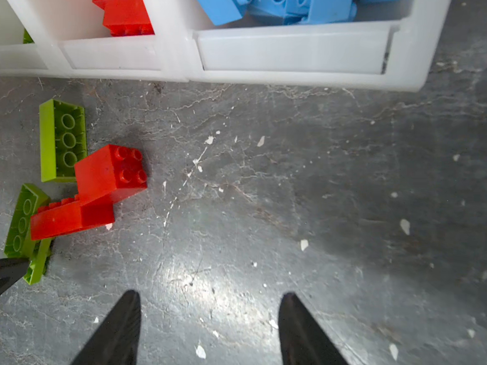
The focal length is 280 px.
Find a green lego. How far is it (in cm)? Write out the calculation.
Pixel: (62, 122)
Edge pixels: (62, 102), (64, 182)
Size in pixels = √((64 - 62)² + (182 - 102)²) = 80 px
Physical size ≈ 6.6 cm
Depth = focal length × physical size / size in pixels = 280 × 6.6 / 80 = 23.1 cm
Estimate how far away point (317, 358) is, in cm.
6.5
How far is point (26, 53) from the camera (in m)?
0.24
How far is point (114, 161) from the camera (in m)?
0.20
